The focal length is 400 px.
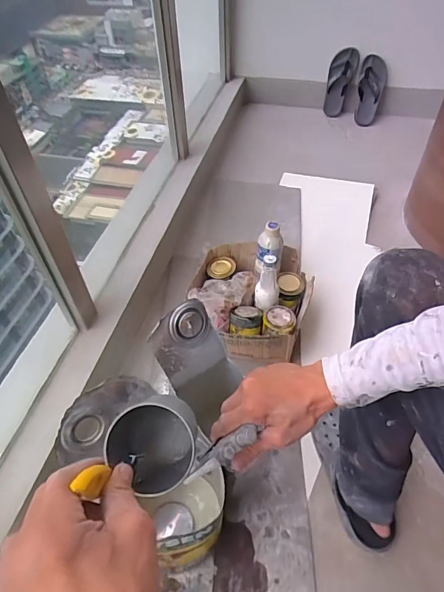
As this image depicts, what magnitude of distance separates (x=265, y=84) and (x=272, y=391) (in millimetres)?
1569

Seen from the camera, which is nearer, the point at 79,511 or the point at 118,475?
the point at 79,511

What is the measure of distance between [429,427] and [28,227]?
0.624 m

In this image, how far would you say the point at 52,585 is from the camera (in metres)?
0.197

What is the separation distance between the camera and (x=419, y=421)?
0.473 metres

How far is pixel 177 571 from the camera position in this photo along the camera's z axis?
0.653m

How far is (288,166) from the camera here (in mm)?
1909

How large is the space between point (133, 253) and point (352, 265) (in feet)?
2.674

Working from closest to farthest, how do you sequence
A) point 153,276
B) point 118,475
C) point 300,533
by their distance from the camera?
point 118,475, point 300,533, point 153,276

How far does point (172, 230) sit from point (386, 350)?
2.737 ft

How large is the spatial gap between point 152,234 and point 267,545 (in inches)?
30.22

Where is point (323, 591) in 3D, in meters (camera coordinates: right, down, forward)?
(0.164, 0.476, 0.642)

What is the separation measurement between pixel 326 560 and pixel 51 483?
24.29 inches

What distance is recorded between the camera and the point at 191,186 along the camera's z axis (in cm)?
121.7

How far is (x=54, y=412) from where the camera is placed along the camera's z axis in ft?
2.540

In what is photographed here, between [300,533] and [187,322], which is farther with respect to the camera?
[300,533]

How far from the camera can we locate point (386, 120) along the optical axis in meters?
1.690

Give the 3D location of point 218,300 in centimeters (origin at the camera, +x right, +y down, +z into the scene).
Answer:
(-0.7, 1.1, 88.0)

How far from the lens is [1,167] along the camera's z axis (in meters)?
0.545

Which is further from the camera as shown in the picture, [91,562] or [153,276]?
[153,276]

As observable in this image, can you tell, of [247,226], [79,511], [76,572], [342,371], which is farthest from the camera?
[247,226]

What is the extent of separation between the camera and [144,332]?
1037 mm

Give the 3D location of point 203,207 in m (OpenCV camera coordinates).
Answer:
(-0.055, -0.266, 1.195)
